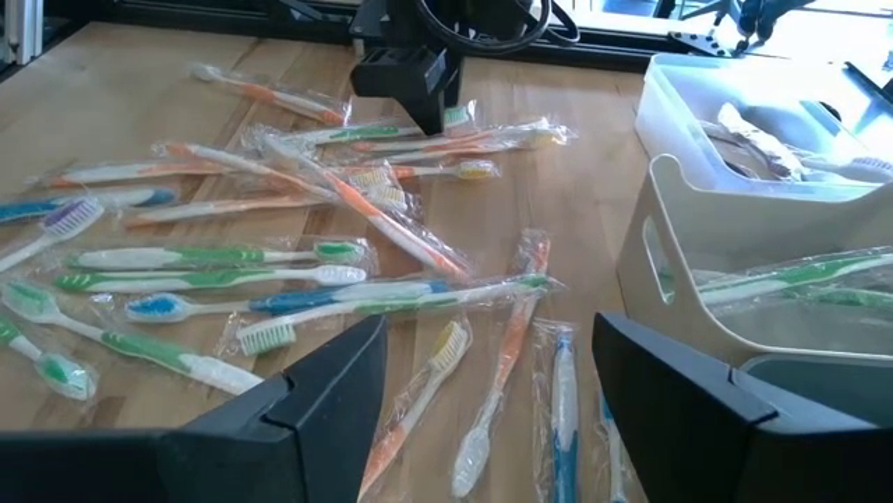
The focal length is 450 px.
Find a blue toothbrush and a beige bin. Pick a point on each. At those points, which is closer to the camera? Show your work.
Blue toothbrush: at (159, 308), depth ≈ 25.1 cm
Beige bin: at (708, 231), depth ≈ 31.8 cm
Compare the depths: 25.1 < 31.8
Closer: blue toothbrush
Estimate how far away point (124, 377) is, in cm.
23.6
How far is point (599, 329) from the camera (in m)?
0.103
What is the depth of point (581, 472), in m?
0.222
